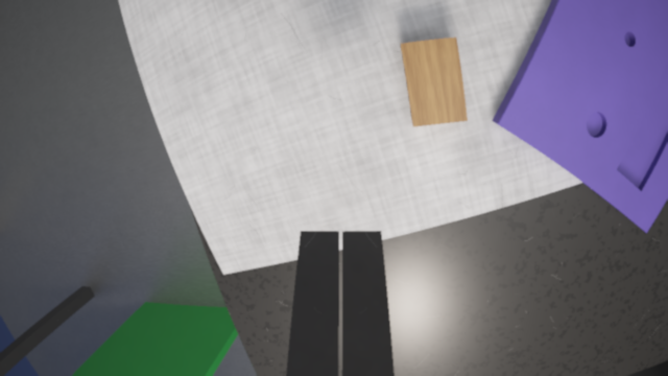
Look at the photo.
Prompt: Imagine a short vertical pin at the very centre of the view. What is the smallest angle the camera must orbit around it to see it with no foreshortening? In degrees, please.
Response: 68

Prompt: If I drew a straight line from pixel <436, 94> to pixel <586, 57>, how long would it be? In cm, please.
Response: 9.0

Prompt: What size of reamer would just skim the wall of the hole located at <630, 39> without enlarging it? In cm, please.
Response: 0.9

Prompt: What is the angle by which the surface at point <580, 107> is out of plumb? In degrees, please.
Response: 90

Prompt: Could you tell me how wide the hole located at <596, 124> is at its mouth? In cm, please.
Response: 1.5

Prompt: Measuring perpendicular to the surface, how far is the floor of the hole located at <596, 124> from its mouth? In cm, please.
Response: 0.5

